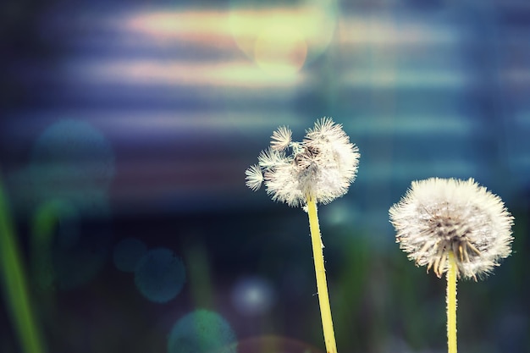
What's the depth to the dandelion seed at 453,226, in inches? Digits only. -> 9.6
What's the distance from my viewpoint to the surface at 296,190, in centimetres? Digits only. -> 25.0
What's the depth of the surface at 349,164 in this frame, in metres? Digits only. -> 0.256
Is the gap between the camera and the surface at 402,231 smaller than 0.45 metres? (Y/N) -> Y
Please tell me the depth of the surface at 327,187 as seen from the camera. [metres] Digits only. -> 0.249
